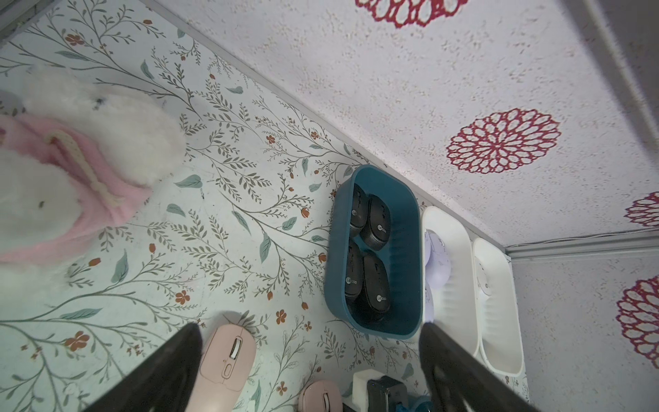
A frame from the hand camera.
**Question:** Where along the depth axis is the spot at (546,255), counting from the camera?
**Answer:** Estimated at 690 millimeters.

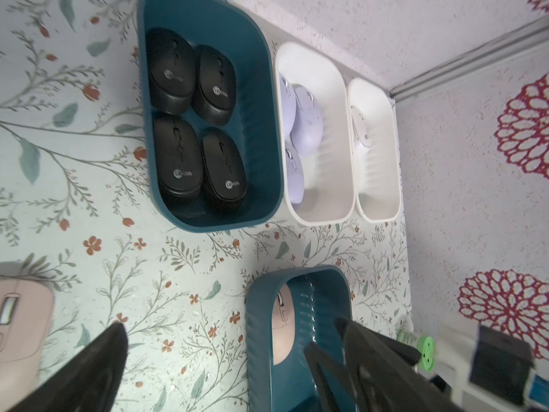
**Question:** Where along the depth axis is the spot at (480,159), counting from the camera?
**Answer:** Estimated at 634 millimeters.

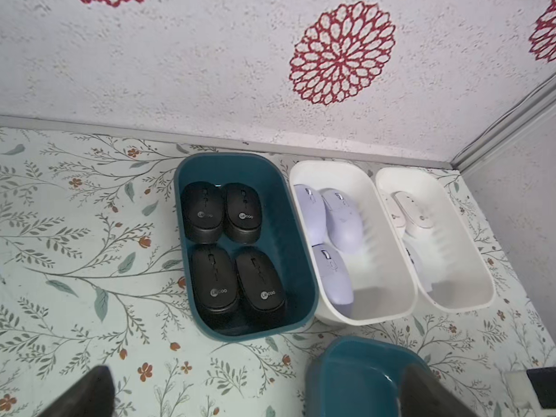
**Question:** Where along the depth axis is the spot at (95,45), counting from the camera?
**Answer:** Estimated at 396 millimeters.

